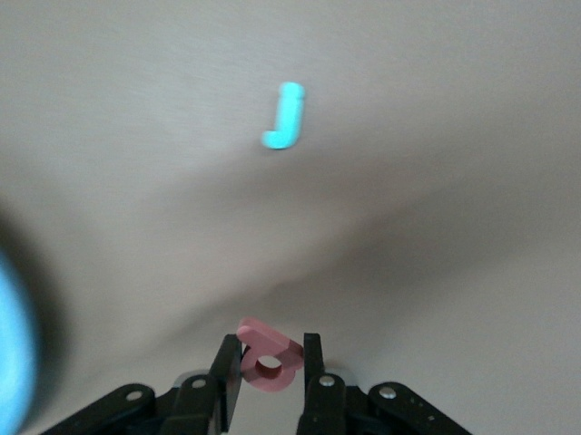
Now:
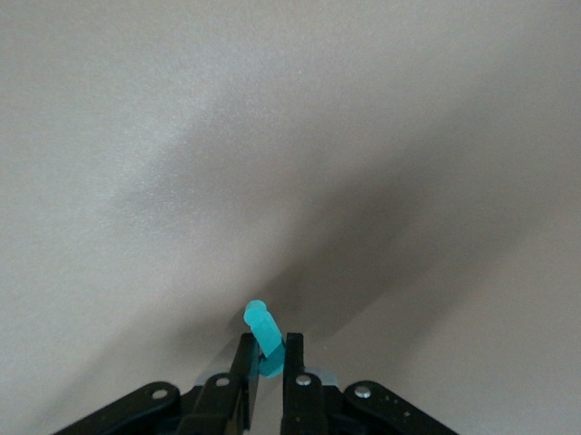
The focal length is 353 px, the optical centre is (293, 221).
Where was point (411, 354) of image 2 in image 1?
[407, 208]
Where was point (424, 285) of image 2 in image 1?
[440, 146]
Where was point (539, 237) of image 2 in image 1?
[557, 139]
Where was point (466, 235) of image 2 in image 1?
[492, 111]
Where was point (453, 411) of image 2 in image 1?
[426, 277]
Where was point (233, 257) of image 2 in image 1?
[283, 57]
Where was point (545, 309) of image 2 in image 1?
[538, 210]
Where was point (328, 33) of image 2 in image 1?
out of view
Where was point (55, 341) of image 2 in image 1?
[107, 81]
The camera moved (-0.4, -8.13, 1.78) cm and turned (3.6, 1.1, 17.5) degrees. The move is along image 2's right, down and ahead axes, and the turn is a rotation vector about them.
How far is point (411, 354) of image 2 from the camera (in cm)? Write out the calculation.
Same point in image 1: (407, 208)
Lens distortion: small
With the camera's turn undone = (407, 208) rotated by (-3.6, -1.1, -17.5) degrees = (394, 198)
Parallax in y = 198 − 354 = -156 px
Pixels from centre = 198 − 221 = -23 px
Depth = (focal length × move down − pixels from centre × move ahead) ÷ parallax = (353 × (-8.13) − (-23) × 1.78) ÷ (-156) = (-2869.89 − (-40.94)) ÷ (-156) = -2828.95 ÷ (-156) = 18.1 cm
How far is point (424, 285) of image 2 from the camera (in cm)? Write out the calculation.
Same point in image 1: (440, 146)
Lens distortion: small
With the camera's turn undone = (440, 146) rotated by (-3.6, -1.1, -17.5) degrees = (405, 130)
Parallax in y = 130 − 285 = -155 px
Pixels from centre = 130 − 221 = -91 px
Depth = (focal length × move down − pixels from centre × move ahead) ÷ parallax = (353 × (-8.13) − (-91) × 1.78) ÷ (-155) = (-2869.89 − (-161.98)) ÷ (-155) = -2707.91 ÷ (-155) = 17.5 cm
